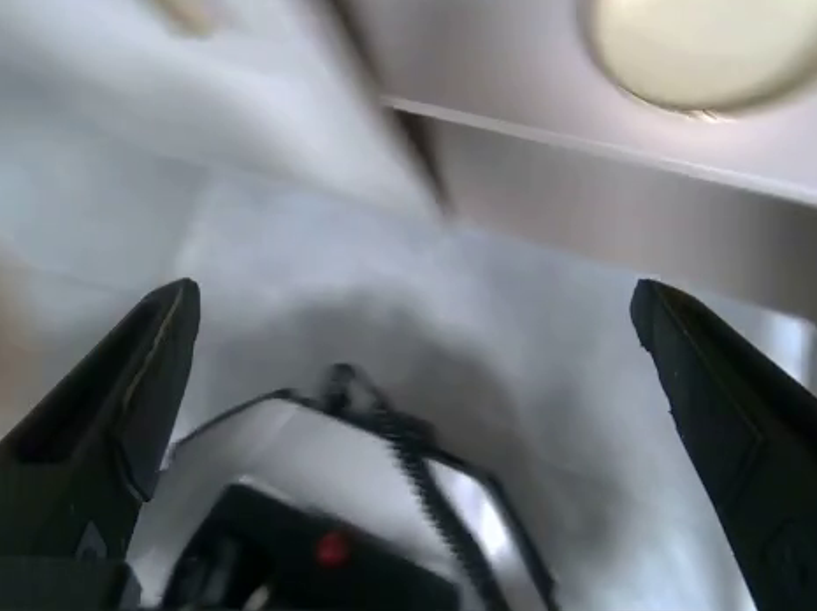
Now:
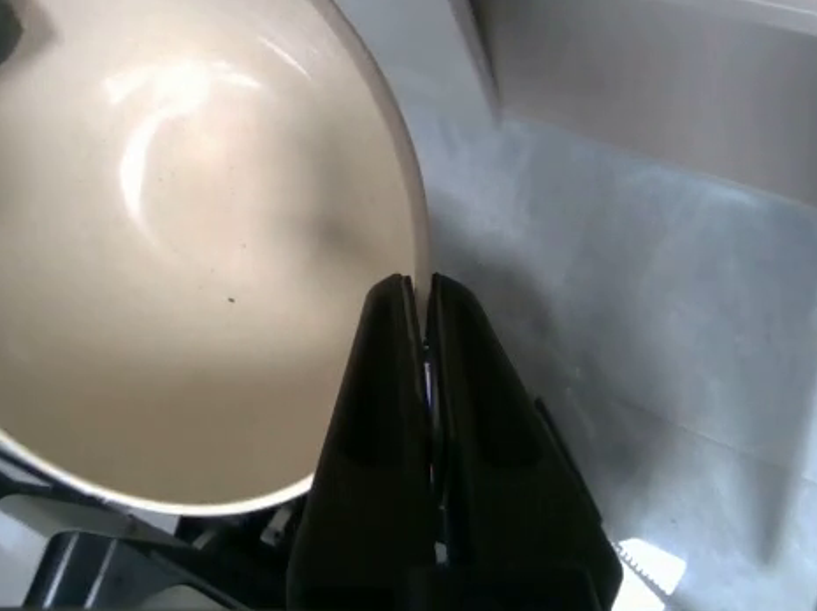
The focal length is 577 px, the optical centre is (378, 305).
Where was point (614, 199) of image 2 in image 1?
[560, 292]
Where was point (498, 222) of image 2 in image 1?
[459, 314]
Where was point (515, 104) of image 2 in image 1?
[464, 214]
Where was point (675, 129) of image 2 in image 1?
[600, 232]
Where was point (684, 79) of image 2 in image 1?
[603, 192]
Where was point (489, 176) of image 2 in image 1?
[450, 274]
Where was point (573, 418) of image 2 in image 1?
[538, 496]
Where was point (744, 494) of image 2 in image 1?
[702, 564]
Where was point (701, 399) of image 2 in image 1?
[654, 473]
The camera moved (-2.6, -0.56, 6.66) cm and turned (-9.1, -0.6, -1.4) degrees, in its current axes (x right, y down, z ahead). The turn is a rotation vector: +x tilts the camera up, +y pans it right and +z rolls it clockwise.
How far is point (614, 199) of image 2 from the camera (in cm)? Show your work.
Match in image 1: (560, 292)
Lens distortion: small
Corrected for the turn = (560, 292) rotated by (9.1, 0.6, 1.4) degrees = (571, 204)
Parallax in x = 571 − 614 = -43 px
Pixels from centre = 571 − 378 = 193 px
Depth = (focal length × move right − pixels from centre × move ahead) ÷ parallax = (577 × (-2.6) − 193 × 6.66) ÷ (-43) = (-1500.2 − 1285.38) ÷ (-43) = -2785.58 ÷ (-43) = 64.8 cm
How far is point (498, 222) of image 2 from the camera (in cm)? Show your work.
Match in image 1: (459, 314)
Lens distortion: small
Corrected for the turn = (459, 314) rotated by (9.1, 0.6, 1.4) degrees = (467, 224)
Parallax in x = 467 − 498 = -31 px
Pixels from centre = 467 − 378 = 89 px
Depth = (focal length × move right − pixels from centre × move ahead) ÷ parallax = (577 × (-2.6) − 89 × 6.66) ÷ (-31) = (-1500.2 − 592.74) ÷ (-31) = -2092.94 ÷ (-31) = 67.5 cm
